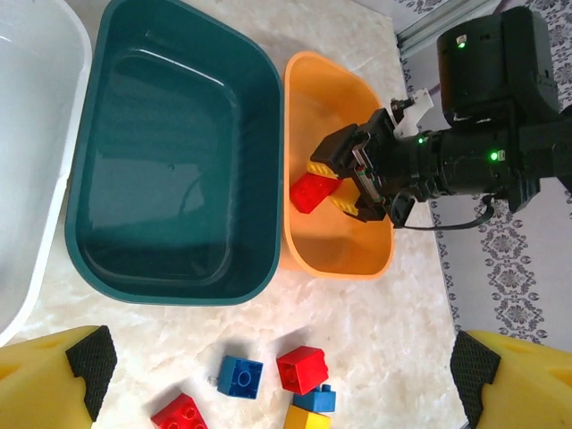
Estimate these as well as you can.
If the orange dish at pixel x=338, y=254 were picked up and set down at the teal dish at pixel x=169, y=162, it would have traveled across the image to the left.
The way the teal dish at pixel x=169, y=162 must go, vertically in the frame, to land at the orange dish at pixel x=338, y=254 is down.
Carrying the teal dish at pixel x=169, y=162 to the red lego at pixel x=309, y=192 means a horizontal move to the right in the frame.
